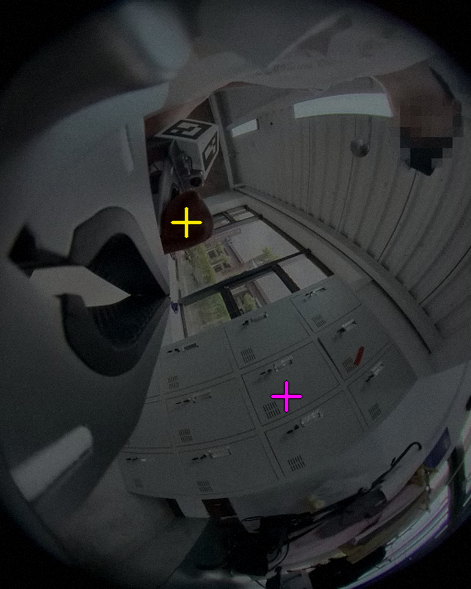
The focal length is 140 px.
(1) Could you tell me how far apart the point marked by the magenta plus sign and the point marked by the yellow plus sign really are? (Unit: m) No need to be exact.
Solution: 0.74
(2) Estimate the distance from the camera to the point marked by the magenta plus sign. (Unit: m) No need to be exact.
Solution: 0.54
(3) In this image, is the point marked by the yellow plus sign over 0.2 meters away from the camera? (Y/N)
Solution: N
